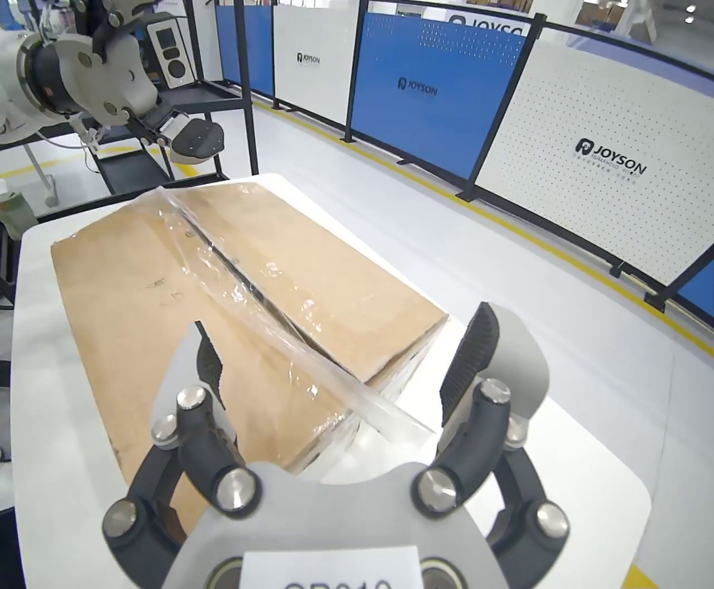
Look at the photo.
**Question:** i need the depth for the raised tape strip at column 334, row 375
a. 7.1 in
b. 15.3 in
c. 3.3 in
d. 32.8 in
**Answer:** a

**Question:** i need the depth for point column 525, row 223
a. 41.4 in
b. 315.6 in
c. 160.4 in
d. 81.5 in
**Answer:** d

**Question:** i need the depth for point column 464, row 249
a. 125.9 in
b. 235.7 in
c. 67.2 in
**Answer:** c

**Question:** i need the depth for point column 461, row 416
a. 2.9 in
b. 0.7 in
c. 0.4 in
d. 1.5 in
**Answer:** a

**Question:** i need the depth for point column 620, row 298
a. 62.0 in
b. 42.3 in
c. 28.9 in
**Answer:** a

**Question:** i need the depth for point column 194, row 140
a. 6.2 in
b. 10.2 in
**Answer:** b

